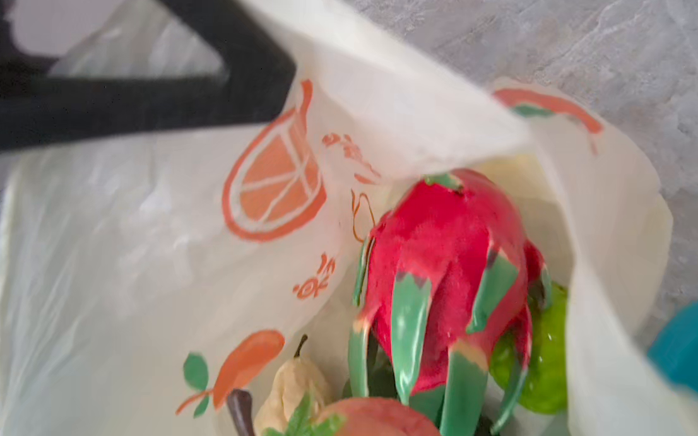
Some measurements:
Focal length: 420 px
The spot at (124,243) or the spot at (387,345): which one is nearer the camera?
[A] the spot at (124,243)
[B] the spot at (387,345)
A
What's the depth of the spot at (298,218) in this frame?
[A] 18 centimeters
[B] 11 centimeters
A
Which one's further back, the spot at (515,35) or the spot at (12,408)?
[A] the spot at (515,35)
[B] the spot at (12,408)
A
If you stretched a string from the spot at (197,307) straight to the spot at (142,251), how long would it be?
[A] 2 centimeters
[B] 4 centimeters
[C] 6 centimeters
B
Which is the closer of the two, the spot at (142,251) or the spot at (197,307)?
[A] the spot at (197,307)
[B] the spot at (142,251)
B
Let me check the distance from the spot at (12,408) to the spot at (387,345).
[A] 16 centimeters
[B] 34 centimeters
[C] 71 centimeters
A
